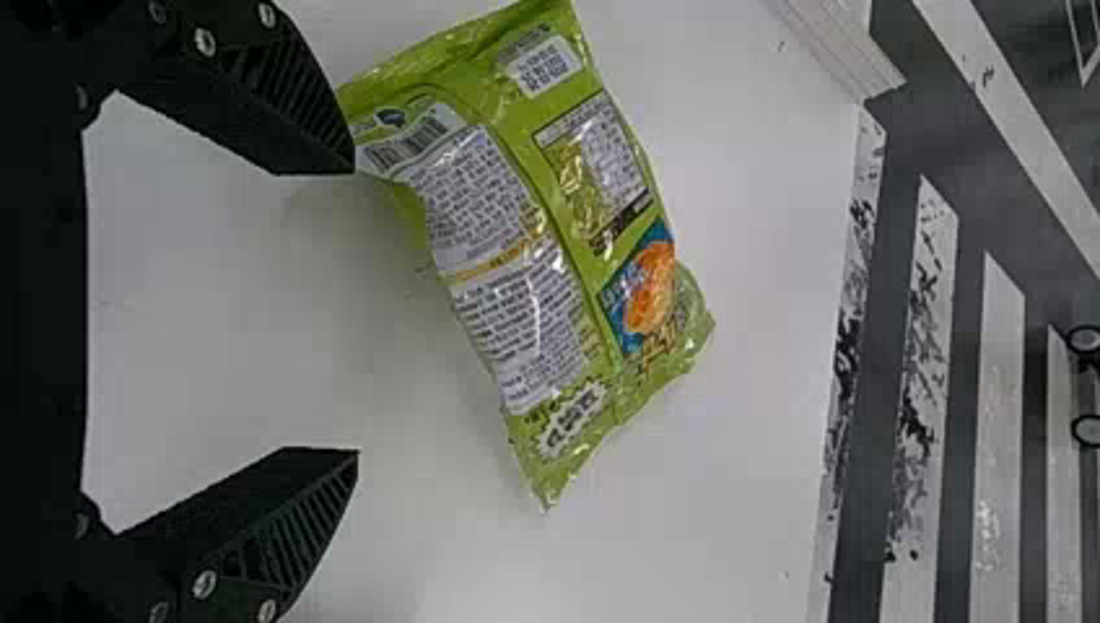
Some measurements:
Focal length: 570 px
What translation vector, in cm, points from the camera to the white label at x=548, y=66? Axes: x right, y down, z forward. Answer: (-0.5, -11.5, 26.6)
